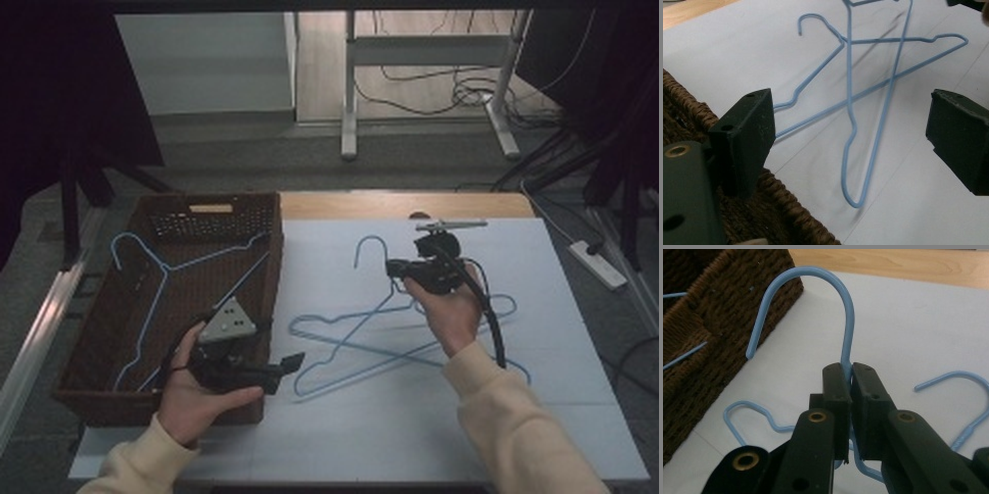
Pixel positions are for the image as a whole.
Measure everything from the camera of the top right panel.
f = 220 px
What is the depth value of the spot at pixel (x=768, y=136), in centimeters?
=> The camera is 10.3 cm from the spot at pixel (x=768, y=136).
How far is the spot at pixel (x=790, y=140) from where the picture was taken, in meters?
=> Looks like 0.250 m.
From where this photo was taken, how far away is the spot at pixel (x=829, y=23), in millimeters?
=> Its depth is about 383 mm.
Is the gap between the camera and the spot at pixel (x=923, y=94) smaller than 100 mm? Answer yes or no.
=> No.
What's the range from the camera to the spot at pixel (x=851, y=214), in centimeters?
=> 20.7 cm or so.
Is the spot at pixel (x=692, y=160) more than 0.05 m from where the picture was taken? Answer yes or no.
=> Yes.
